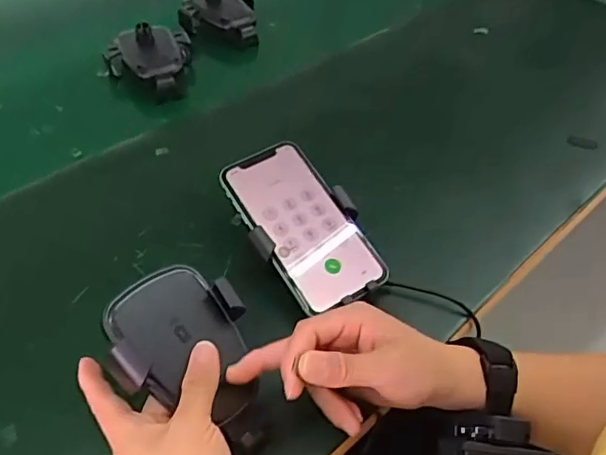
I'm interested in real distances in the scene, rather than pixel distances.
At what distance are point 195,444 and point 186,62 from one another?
1.479 ft

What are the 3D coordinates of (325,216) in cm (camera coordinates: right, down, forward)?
(1.8, -0.9, 42.7)

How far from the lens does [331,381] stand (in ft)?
1.021

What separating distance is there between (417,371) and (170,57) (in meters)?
0.426

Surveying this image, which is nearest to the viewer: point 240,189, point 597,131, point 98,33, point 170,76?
point 240,189

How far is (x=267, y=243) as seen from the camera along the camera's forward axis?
40.6 cm

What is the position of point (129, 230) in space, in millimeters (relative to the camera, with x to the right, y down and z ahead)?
(-150, 2, 462)

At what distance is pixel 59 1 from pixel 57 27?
0.035 m

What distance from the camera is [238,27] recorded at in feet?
2.097

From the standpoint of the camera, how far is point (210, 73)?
689 millimetres

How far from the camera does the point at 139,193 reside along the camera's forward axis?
0.480m

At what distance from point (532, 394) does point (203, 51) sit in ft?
1.740

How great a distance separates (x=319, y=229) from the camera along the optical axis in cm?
42.2

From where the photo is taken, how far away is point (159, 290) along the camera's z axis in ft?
1.227

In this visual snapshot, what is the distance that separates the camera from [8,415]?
0.344 meters

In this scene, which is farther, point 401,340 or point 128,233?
point 128,233

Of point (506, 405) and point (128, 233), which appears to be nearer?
point (506, 405)

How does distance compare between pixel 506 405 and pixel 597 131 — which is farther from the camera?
pixel 597 131

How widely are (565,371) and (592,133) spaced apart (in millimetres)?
637

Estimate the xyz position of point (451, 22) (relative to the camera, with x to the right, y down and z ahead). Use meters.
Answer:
(0.210, -0.289, 0.753)

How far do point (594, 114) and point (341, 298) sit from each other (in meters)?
0.677

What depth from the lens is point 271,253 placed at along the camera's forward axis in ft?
1.333

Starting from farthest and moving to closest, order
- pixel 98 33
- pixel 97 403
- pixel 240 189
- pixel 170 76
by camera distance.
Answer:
pixel 98 33
pixel 170 76
pixel 240 189
pixel 97 403
